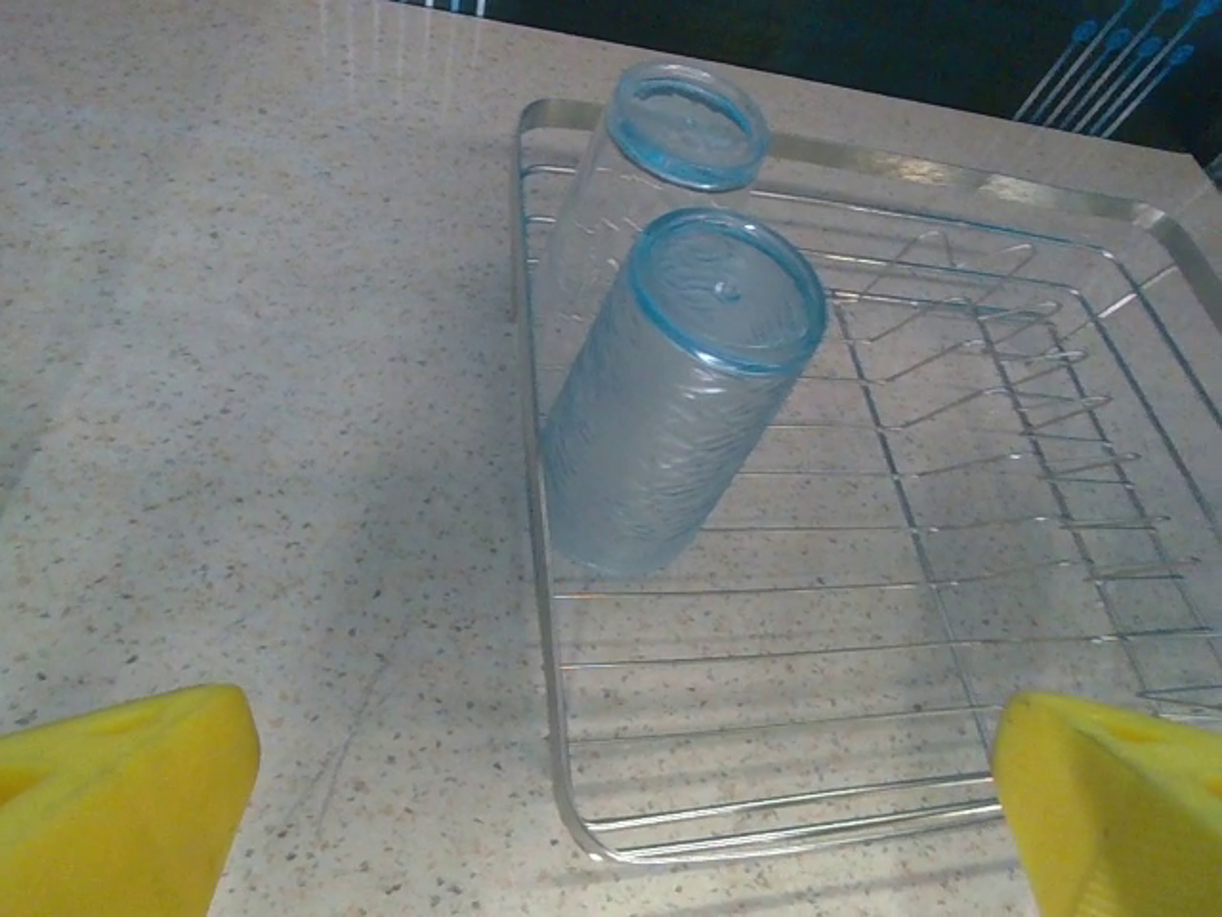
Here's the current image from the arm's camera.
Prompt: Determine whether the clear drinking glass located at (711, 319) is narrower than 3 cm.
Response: Nope

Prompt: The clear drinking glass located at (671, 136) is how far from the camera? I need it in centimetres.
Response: 26.1

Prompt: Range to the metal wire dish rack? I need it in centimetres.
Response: 44.8

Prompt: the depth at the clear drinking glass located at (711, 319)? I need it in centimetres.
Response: 22.0

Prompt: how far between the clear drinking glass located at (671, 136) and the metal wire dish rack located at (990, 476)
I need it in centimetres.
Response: 30.6

